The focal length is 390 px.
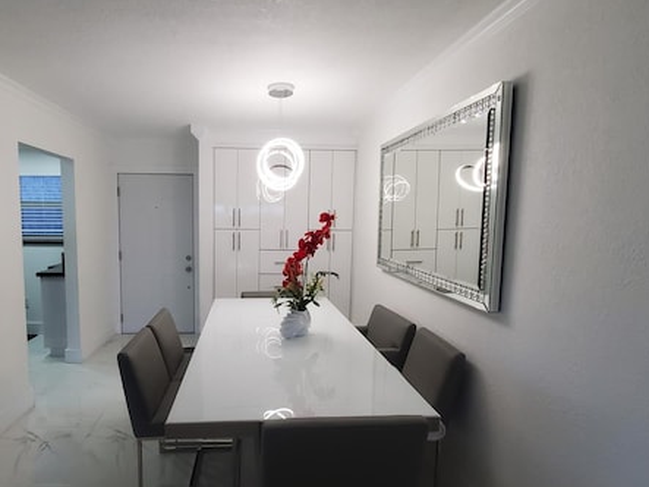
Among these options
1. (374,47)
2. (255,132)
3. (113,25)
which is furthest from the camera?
(255,132)

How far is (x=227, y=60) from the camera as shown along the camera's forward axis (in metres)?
2.16

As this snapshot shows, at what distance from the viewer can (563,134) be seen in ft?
4.97

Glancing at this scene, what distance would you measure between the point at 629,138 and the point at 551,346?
75cm

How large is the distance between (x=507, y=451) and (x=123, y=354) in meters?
1.75

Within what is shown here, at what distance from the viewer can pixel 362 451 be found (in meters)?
1.27

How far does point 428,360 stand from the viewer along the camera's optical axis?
212 centimetres

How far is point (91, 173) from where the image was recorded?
3.69 meters

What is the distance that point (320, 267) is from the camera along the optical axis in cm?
419

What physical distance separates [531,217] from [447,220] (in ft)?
1.83

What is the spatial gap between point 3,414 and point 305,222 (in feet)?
9.83

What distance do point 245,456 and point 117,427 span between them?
93cm

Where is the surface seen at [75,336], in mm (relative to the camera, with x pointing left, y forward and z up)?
(2424, 3425, -905)

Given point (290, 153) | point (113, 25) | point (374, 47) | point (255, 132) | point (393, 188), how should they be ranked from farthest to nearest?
point (255, 132) > point (393, 188) > point (290, 153) > point (374, 47) > point (113, 25)

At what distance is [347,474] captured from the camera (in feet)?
4.22

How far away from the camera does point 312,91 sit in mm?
2818

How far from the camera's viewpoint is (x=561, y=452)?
1516 mm

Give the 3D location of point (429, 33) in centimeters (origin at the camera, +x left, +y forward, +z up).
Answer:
(-50, 200, 103)

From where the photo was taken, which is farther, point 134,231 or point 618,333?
point 134,231

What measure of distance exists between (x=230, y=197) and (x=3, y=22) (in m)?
2.45

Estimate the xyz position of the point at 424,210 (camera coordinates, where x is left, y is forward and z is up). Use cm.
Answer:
(-60, 252, 20)

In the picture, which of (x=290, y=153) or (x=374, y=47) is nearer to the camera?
(x=374, y=47)

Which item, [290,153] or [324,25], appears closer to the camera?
[324,25]
